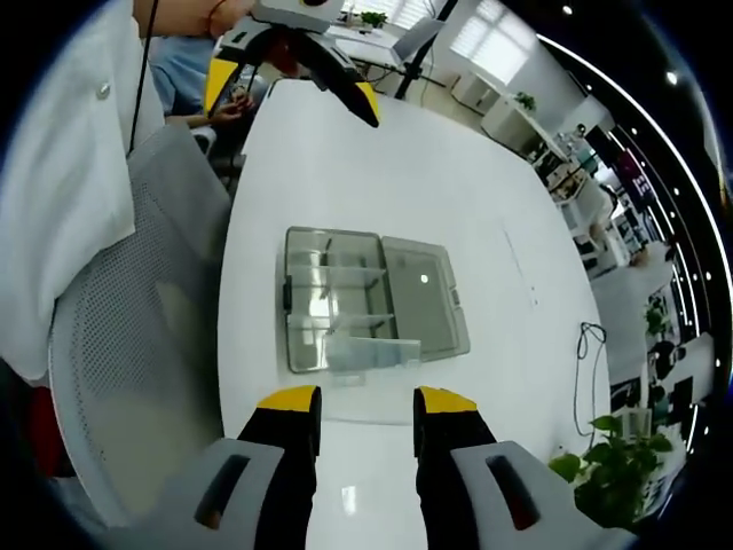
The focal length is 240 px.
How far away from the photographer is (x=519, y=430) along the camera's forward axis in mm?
308

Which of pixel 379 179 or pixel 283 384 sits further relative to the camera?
pixel 379 179

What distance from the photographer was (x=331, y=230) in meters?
0.28

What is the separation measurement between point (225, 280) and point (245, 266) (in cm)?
3.1

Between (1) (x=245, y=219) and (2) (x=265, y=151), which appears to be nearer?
(1) (x=245, y=219)

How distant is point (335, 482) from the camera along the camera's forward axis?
203 millimetres

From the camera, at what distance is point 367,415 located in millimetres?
251

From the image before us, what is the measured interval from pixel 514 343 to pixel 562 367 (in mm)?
224

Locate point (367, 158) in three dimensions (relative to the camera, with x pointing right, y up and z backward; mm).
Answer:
(0, 240, -434)

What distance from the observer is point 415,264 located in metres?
0.33

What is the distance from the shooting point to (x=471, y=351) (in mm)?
337

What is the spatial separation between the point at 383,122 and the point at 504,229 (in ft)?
1.34

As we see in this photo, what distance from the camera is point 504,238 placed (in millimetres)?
496

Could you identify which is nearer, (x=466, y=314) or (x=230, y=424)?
(x=230, y=424)

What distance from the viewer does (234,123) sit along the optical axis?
601mm

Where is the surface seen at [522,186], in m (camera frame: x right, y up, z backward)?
(0.576, 0.350, -0.714)

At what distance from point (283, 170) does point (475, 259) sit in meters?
0.38

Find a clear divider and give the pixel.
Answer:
(373,354)
